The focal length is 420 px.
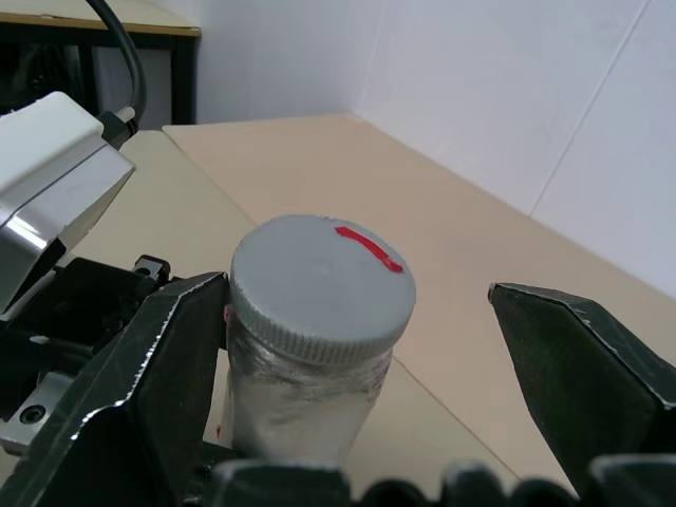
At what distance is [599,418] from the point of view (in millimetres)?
66

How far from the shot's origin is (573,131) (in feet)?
1.863

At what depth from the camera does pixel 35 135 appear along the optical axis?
95 millimetres

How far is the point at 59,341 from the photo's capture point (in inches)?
4.38

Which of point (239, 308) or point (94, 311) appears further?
point (94, 311)

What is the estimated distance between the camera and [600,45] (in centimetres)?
51.9

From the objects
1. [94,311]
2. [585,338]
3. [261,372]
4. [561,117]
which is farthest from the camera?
[561,117]

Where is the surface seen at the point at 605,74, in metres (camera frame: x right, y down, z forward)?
(0.353, -0.231, 0.523)

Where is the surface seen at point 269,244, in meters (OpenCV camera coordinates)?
(-0.016, -0.002, 0.103)

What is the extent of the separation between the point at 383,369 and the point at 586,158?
0.602m

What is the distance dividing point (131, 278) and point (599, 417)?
0.131m

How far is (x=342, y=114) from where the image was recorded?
83.4cm

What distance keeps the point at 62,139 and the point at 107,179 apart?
0.52 inches

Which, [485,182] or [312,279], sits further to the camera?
[485,182]

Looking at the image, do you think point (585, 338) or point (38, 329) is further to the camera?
point (38, 329)

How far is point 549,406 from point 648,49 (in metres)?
0.599

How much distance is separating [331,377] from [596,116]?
2.020 feet

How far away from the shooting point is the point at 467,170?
0.698 meters

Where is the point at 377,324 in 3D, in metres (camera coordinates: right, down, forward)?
(0.009, 0.015, 0.085)

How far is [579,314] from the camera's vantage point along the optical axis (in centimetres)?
7.1

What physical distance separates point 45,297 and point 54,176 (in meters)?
0.045

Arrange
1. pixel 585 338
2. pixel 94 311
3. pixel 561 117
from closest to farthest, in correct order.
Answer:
pixel 585 338 → pixel 94 311 → pixel 561 117

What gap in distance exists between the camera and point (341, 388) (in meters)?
0.090
